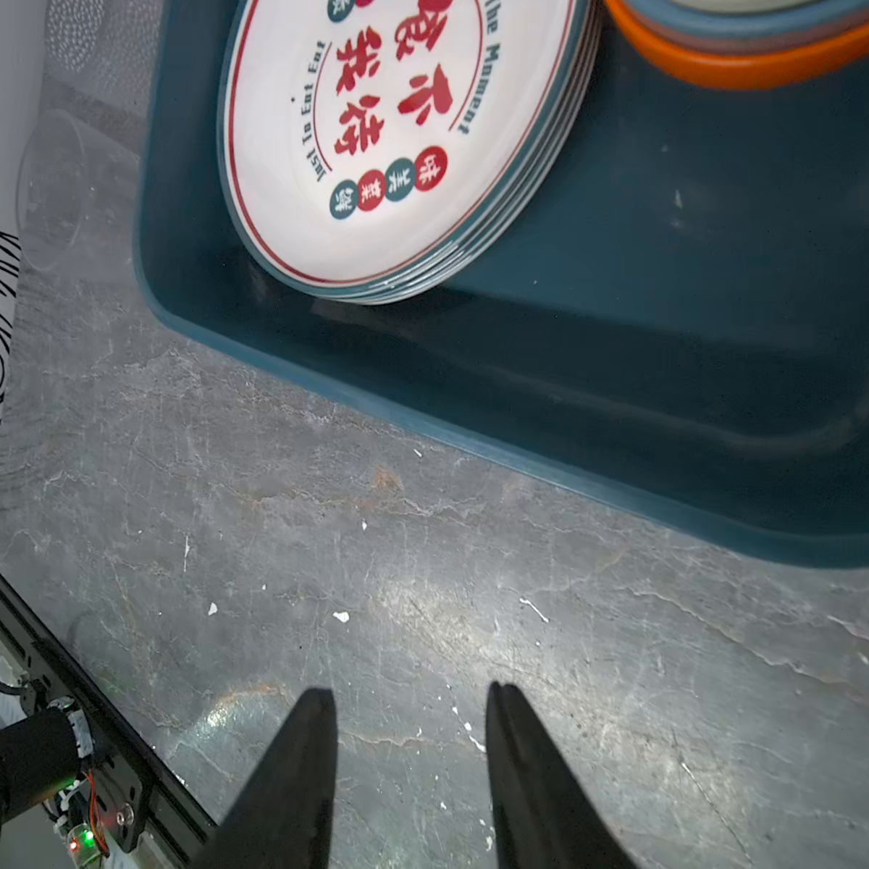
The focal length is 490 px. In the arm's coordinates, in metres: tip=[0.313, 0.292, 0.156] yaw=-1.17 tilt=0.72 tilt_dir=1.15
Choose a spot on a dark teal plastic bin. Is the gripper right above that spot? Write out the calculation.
Dark teal plastic bin: pixel (783, 327)
Where the gripper would land: (567, 561)
Error right in the image: about 0.079 m
Error up in the image: about 0.088 m
Image right, in the arm's axes = (cos(yaw), sin(yaw)) = (cos(-1.17), sin(-1.17)) = (0.390, -0.921)
Image up, in the arm's axes = (-sin(yaw), cos(yaw)) = (0.921, 0.390)
Move = error right * image right + error up * image up = 0.079 * (0.390, -0.921) + 0.088 * (0.921, 0.390) = (0.112, -0.038) m
New position = tip + move = (0.313, 0.292) + (0.112, -0.038) = (0.425, 0.254) m
Distance to move = sqrt(0.112^2 + (-0.038)^2) = 0.118 m
Lined up (within 0.02 m)? 0.118 >= 0.02, so no
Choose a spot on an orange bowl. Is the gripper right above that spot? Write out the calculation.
Orange bowl: pixel (783, 67)
Where the gripper would land: (567, 561)
Error right in the image: about 0.073 m
Error up in the image: about 0.146 m
Image right, in the arm's axes = (cos(yaw), sin(yaw)) = (cos(-1.17), sin(-1.17)) = (0.390, -0.921)
Image up, in the arm's axes = (-sin(yaw), cos(yaw)) = (0.921, 0.390)
Move = error right * image right + error up * image up = 0.073 * (0.390, -0.921) + 0.146 * (0.921, 0.390) = (0.163, -0.010) m
New position = tip + move = (0.313, 0.292) + (0.163, -0.010) = (0.476, 0.282) m
Distance to move = sqrt(0.163^2 + (-0.010)^2) = 0.163 m
Lined up (within 0.02 m)? 0.163 >= 0.02, so no
